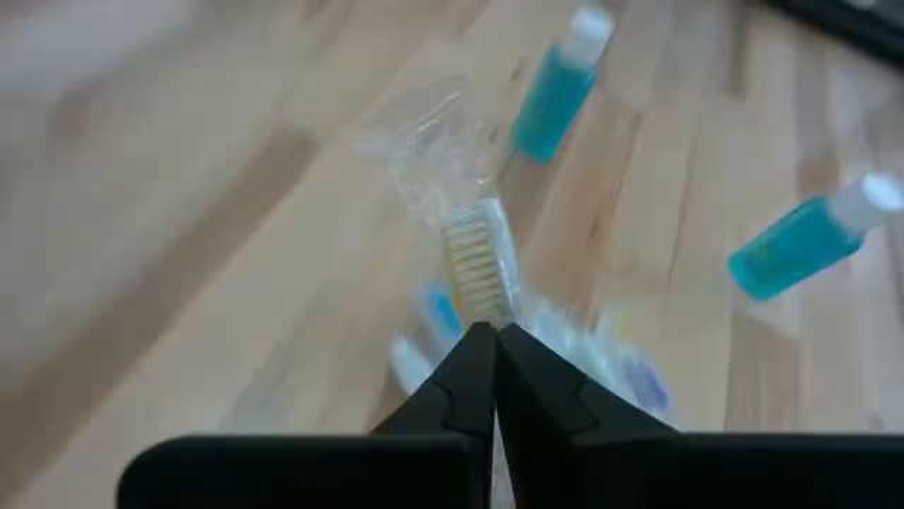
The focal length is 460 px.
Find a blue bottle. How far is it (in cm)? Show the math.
Position in the image: (567, 75)
Edges: (539, 71), (587, 93)
Apparent size = √((587 - 539)² + (93 - 71)²) = 53 px
True size ≈ 3.1 cm
Depth = focal length × true size / apparent size = 460 × 3.1 / 53 = 26.9 cm
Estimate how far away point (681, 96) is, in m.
0.380
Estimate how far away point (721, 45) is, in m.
0.442
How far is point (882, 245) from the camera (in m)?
0.339
